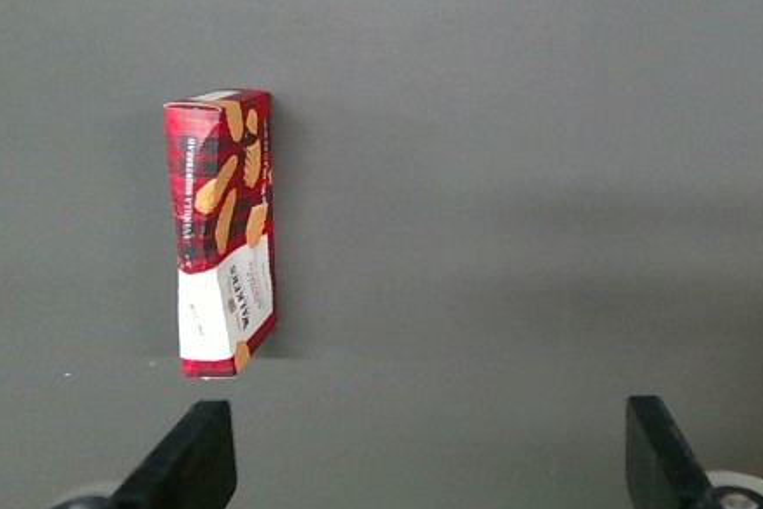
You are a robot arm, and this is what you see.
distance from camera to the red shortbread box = 446 millimeters
